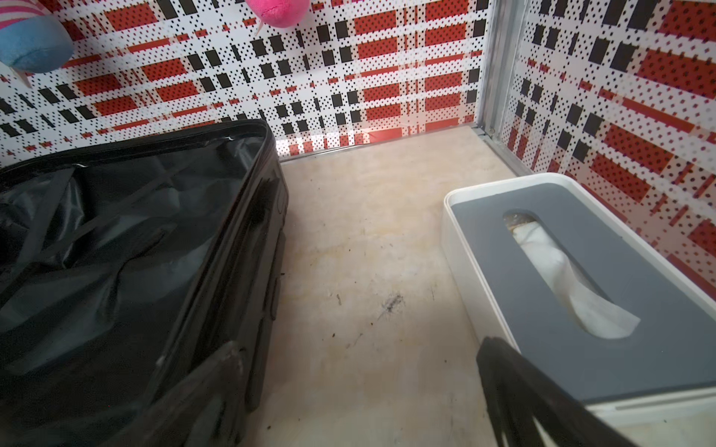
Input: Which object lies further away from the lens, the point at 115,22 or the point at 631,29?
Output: point at 115,22
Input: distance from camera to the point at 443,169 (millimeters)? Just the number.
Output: 414
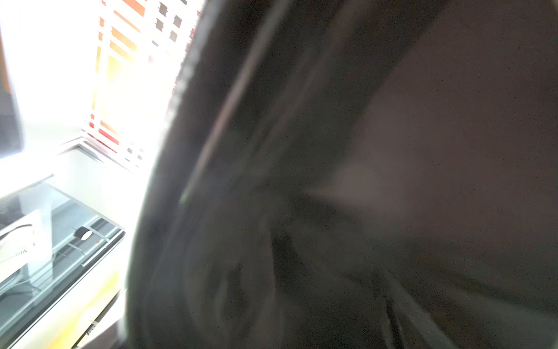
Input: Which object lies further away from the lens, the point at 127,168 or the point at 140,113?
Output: point at 127,168
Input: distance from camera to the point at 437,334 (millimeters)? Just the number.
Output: 65
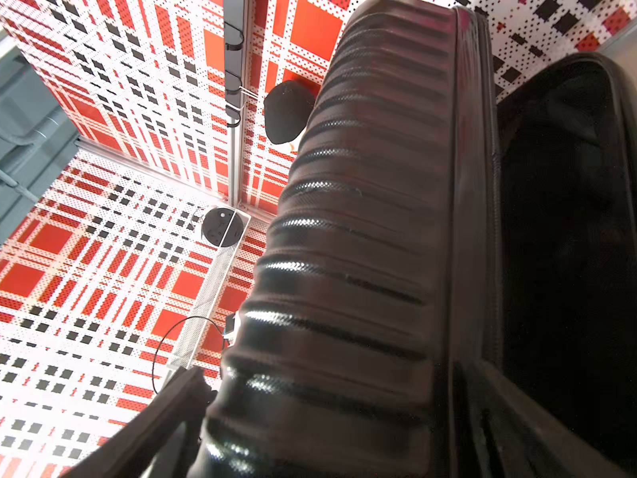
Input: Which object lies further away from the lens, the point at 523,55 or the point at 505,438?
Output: point at 523,55
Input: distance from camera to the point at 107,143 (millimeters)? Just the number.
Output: 868
